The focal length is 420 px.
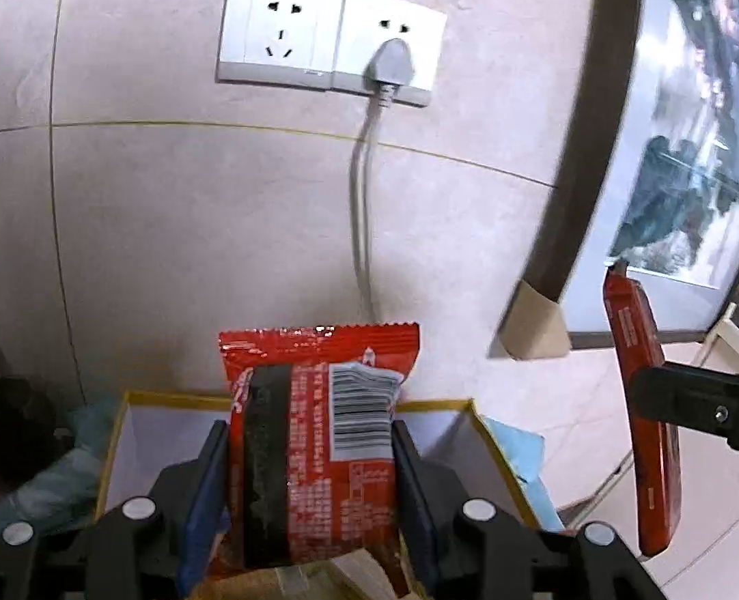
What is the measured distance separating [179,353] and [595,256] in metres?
0.47

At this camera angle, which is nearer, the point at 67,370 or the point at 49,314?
the point at 49,314

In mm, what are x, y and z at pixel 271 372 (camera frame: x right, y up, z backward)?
(-28, -21, -117)

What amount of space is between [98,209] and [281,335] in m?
0.26

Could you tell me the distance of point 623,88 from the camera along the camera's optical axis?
32.4 cm

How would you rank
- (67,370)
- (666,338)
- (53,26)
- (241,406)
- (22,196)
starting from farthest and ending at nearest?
(666,338), (67,370), (22,196), (53,26), (241,406)

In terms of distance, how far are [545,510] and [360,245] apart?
0.39m

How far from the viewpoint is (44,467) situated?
288mm

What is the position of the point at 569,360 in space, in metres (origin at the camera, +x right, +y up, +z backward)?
(0.313, -0.087, -0.596)

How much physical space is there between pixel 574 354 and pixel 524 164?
335mm

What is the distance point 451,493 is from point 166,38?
1.050ft

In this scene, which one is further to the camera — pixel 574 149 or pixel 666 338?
pixel 666 338

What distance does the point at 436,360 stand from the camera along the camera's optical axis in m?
0.49

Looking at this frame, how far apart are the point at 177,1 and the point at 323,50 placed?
0.380 ft

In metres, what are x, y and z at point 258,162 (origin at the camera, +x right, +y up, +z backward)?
(-0.084, 0.110, -0.310)

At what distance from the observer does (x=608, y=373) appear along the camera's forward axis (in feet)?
2.20

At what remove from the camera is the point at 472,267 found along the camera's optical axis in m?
0.44

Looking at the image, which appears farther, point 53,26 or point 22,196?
point 22,196

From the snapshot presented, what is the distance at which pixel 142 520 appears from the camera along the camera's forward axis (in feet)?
0.21

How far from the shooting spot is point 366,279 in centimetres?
39.9

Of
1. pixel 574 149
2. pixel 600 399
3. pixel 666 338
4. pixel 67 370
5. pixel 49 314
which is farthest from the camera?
pixel 600 399

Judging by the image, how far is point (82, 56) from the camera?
216mm

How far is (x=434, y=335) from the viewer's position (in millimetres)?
470
